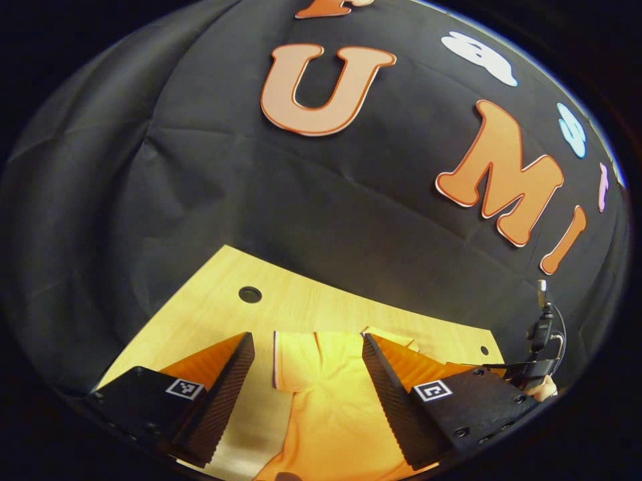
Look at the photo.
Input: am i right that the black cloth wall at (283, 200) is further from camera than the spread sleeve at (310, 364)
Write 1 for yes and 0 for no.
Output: 1
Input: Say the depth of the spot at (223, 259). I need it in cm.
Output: About 54 cm from the camera.
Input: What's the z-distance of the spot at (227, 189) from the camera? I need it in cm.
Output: About 50 cm.
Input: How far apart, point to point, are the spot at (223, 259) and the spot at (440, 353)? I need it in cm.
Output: approx 69 cm
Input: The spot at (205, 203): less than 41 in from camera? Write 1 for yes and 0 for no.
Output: 1
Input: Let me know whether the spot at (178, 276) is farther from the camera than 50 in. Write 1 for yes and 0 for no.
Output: 0
